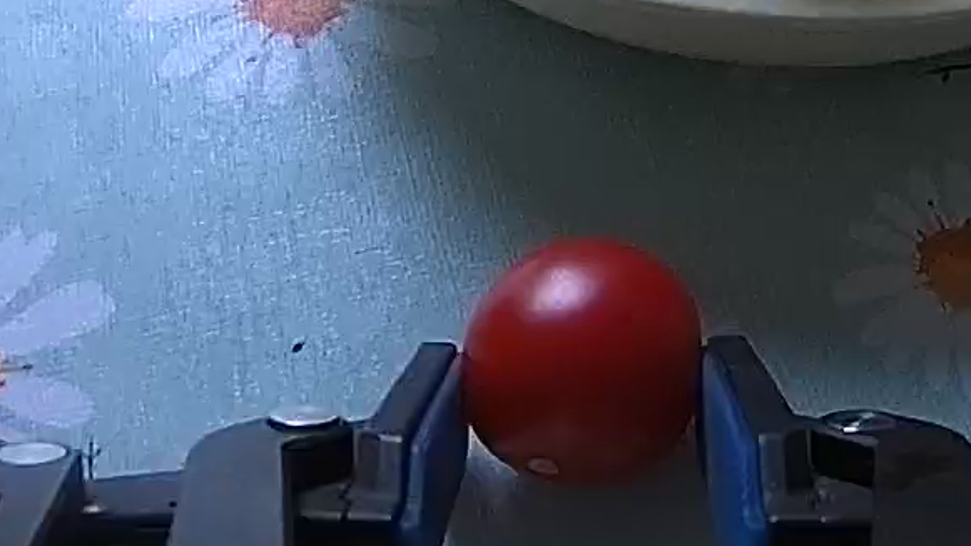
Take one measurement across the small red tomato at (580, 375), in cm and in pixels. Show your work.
Actual size ≈ 3.1 cm
Edge pixels: (571, 485), (592, 239)
Size in pixels = √((592 - 571)² + (485 - 239)²) = 247 px
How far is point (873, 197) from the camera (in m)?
0.193
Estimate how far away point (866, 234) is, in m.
0.189
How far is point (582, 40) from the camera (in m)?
0.215
